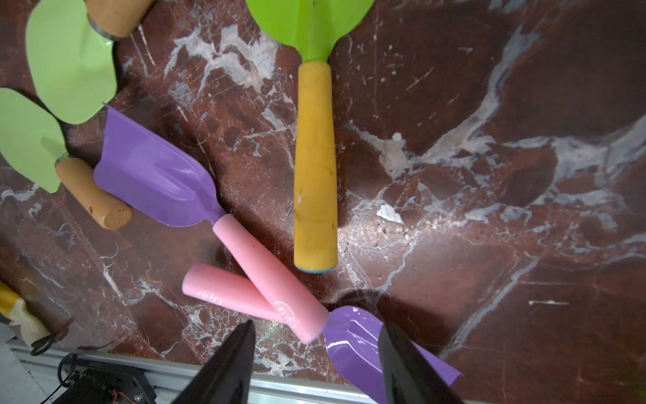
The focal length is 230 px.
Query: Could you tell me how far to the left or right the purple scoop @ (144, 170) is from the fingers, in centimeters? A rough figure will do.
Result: Estimate: 13 centimeters left.
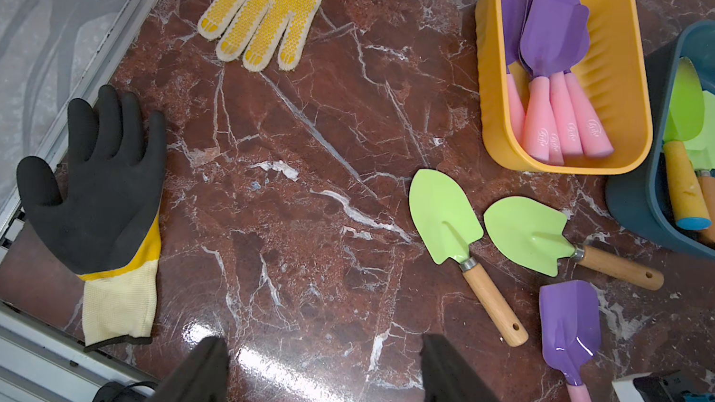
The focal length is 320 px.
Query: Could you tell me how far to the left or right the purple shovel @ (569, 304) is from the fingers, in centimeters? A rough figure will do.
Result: Estimate: 26 centimeters right.
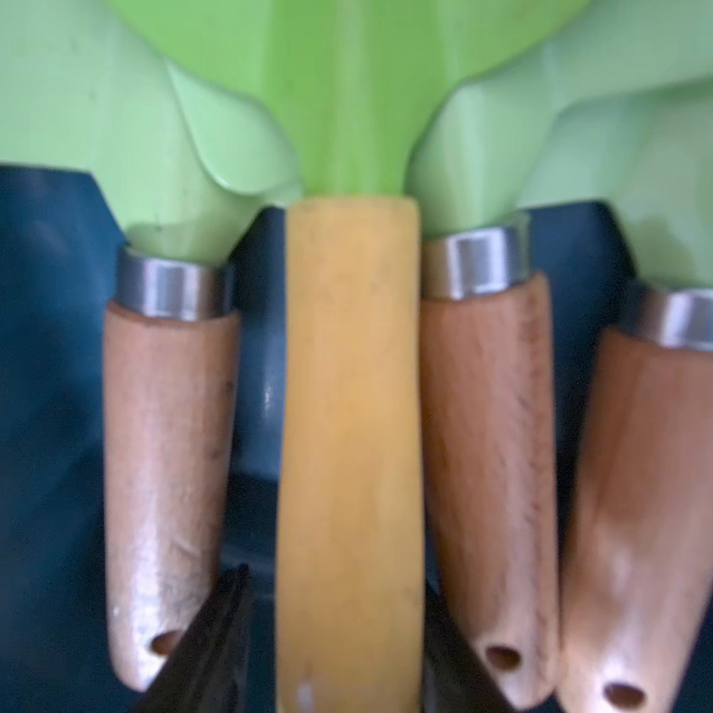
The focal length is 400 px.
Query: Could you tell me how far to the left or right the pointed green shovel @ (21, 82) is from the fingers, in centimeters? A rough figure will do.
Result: Estimate: 4 centimeters left.
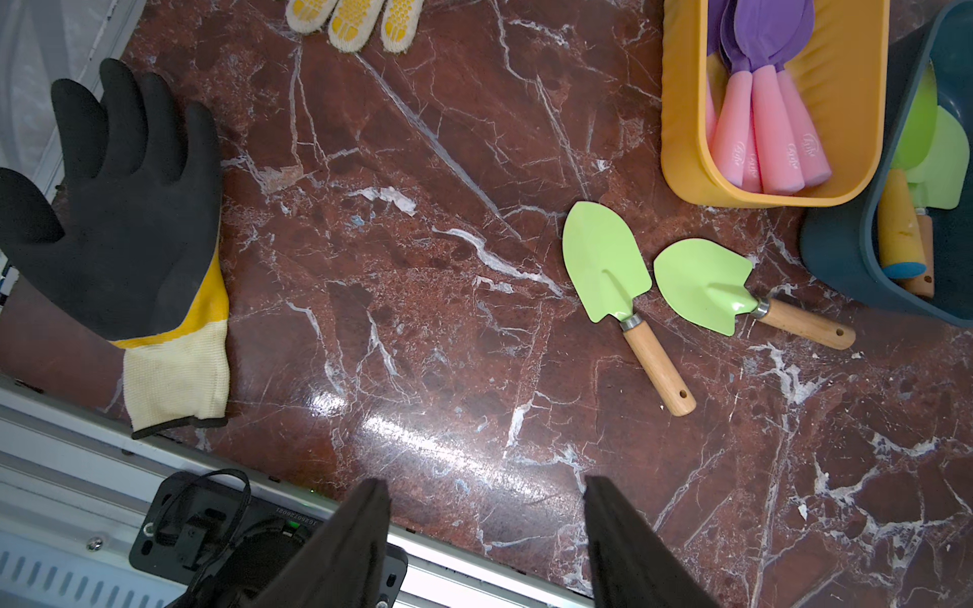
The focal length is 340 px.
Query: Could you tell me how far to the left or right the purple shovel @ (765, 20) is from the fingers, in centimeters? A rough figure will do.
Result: Estimate: 24 centimeters right.
